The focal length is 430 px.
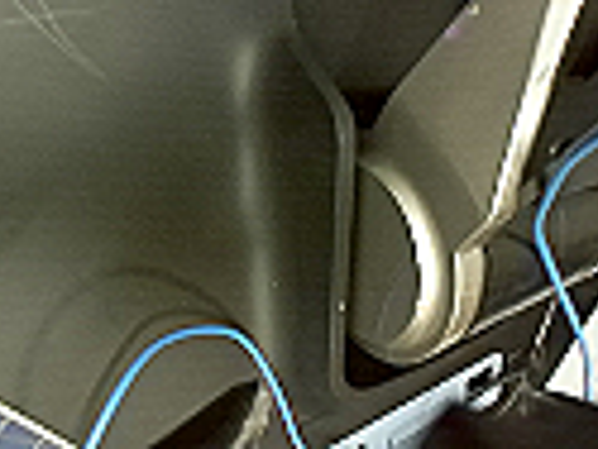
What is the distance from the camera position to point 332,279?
0.225 meters

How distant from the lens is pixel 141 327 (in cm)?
20.9

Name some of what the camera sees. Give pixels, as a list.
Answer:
- blue cable (193,331)

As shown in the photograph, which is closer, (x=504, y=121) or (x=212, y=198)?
(x=504, y=121)

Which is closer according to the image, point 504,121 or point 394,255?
point 504,121

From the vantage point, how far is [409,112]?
0.627 ft

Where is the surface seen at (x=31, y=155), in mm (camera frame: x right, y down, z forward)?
(-107, -28, 174)

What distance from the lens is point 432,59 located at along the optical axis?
18.0cm

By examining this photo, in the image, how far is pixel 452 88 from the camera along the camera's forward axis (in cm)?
17.5

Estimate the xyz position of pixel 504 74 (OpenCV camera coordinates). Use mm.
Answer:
(77, -56, 160)

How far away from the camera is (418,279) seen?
193 mm

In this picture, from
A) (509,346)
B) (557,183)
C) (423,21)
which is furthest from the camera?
(509,346)

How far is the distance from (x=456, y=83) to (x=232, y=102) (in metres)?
0.103

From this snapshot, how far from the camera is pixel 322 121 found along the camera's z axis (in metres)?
0.202

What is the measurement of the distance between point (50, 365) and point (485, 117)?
213mm

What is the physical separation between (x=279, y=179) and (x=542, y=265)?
14.2 centimetres

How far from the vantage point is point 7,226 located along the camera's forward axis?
0.571ft

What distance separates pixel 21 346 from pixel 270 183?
0.435ft
